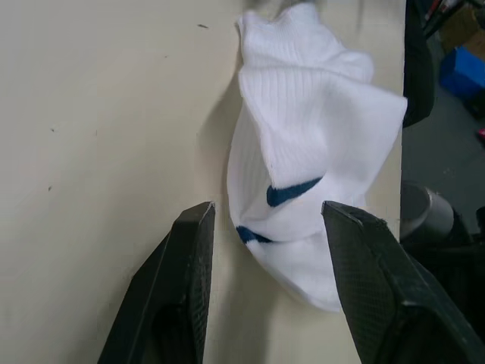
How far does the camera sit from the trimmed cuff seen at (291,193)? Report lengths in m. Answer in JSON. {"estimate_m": 0.099}
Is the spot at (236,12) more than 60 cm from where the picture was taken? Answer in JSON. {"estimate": false}
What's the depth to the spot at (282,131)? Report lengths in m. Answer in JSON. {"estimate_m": 0.110}
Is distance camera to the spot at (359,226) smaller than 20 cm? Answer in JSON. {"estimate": true}
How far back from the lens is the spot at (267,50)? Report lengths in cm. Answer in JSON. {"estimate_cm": 19.3}
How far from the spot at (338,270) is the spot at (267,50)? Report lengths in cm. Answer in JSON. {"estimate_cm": 15.3}
